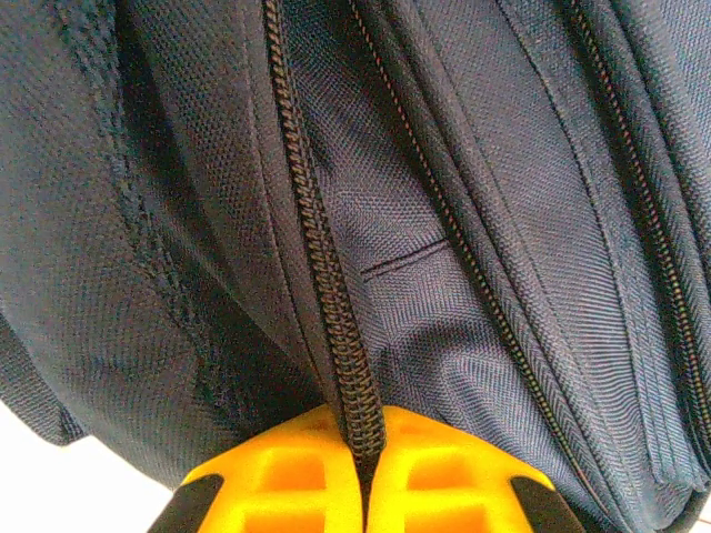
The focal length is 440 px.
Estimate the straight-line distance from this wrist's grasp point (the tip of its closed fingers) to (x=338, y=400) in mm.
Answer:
23

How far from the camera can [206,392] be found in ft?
0.265

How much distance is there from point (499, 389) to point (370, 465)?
4.5 centimetres

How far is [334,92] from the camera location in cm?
8.6

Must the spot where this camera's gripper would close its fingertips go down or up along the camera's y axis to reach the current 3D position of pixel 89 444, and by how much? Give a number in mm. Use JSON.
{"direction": "down", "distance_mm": 25}

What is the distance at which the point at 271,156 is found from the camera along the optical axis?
68mm

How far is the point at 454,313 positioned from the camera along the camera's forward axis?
9.6cm

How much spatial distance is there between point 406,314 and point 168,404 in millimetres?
50

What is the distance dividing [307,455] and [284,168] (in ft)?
0.152

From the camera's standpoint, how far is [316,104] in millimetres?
86

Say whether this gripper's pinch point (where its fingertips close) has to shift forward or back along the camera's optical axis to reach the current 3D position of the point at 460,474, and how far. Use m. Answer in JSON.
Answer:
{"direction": "back", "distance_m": 0.025}

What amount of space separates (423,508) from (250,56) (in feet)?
0.225

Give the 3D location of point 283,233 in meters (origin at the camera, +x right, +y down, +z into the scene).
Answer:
(-0.011, -0.006, 0.071)

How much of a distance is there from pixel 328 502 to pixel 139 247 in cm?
4.8

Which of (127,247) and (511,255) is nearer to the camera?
(127,247)

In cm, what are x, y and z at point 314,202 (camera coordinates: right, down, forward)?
(-0.6, -1.1, 7.0)

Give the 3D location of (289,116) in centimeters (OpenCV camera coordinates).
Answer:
(-1.0, -2.3, 6.7)

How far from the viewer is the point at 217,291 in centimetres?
8.3

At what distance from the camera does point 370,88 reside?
8.6 cm

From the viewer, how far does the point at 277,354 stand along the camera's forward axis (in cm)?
8.7

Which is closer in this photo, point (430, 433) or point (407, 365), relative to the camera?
point (430, 433)

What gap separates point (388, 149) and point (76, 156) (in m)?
0.055

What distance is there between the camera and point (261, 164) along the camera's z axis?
0.224ft

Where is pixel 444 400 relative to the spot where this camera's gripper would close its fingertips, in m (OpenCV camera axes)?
(0.019, -0.004, 0.006)

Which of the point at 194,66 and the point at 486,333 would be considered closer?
the point at 194,66
